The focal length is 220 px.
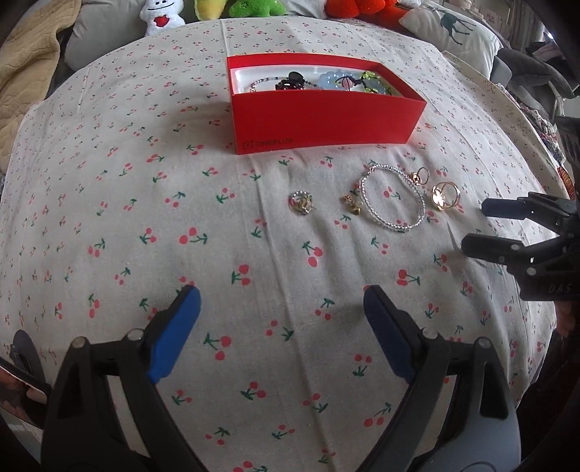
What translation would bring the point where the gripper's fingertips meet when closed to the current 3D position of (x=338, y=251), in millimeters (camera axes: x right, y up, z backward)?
(36, 21, -6)

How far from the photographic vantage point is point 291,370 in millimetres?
98

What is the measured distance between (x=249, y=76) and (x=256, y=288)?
0.615 ft

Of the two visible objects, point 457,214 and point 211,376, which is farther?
point 457,214

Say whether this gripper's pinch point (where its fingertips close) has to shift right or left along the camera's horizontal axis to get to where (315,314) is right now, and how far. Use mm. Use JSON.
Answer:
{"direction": "right", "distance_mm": 20}

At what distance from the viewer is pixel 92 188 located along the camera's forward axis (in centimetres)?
14.7

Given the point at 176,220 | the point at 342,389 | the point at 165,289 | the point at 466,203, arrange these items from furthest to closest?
the point at 466,203
the point at 176,220
the point at 165,289
the point at 342,389

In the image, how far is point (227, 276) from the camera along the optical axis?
0.125 metres

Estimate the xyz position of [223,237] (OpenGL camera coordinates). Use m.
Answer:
(-0.036, -0.005, -0.137)

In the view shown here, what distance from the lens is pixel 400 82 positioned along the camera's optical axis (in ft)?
0.571

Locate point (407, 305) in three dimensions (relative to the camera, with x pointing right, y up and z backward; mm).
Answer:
(79, -47, -116)

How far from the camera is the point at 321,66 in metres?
0.191

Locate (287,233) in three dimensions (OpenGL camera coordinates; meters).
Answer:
(0.005, -0.003, -0.141)

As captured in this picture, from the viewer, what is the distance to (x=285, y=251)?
0.135 m

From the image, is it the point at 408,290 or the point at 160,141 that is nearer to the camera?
the point at 408,290

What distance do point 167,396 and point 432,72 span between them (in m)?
0.671

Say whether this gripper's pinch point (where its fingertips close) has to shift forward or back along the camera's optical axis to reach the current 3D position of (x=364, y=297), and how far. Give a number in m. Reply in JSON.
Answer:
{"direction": "back", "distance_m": 0.018}

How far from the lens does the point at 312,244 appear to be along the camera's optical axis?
0.455 ft

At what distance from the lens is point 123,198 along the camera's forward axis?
0.143 metres

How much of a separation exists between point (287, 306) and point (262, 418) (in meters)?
0.065

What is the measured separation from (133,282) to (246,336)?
80 millimetres

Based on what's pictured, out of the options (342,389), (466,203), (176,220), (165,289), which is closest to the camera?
(342,389)

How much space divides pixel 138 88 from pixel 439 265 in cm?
40.6

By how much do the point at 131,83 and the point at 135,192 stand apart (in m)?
0.255

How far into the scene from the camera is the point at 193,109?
197mm

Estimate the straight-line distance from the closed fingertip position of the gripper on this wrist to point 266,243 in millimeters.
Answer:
28
